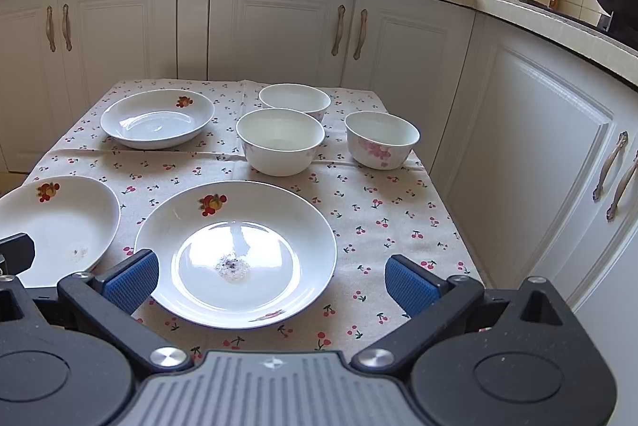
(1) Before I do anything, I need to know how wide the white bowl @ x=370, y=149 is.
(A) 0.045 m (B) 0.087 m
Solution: B
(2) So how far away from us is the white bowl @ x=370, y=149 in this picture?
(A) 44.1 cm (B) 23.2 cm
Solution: A
